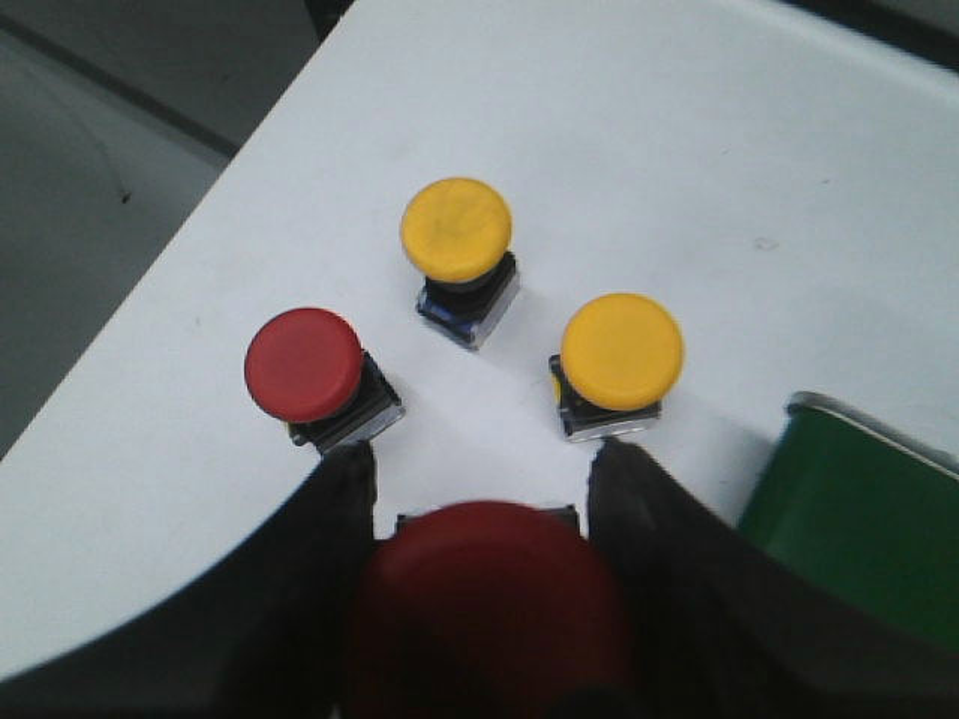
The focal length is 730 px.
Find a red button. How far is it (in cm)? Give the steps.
Pixel: (304, 358)
Edge pixels: (244, 365), (361, 365)
Apparent span = 361 − 244 = 117 px
True span ≈ 3.8 cm
Distance from the camera = focal length × true span ÷ apparent span = 730 × 3.8 ÷ 117 = 23.7 cm
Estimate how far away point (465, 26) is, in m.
0.367
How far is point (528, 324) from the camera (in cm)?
31.6
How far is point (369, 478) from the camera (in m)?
0.123
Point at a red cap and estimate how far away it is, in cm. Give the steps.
Pixel: (490, 610)
Edge pixels: (354, 611), (626, 608)
Apparent span = √((626 − 354)² + (611 − 608)²) = 272 px
True span ≈ 3.8 cm
Distance from the camera = focal length × true span ÷ apparent span = 730 × 3.8 ÷ 272 = 10.2 cm
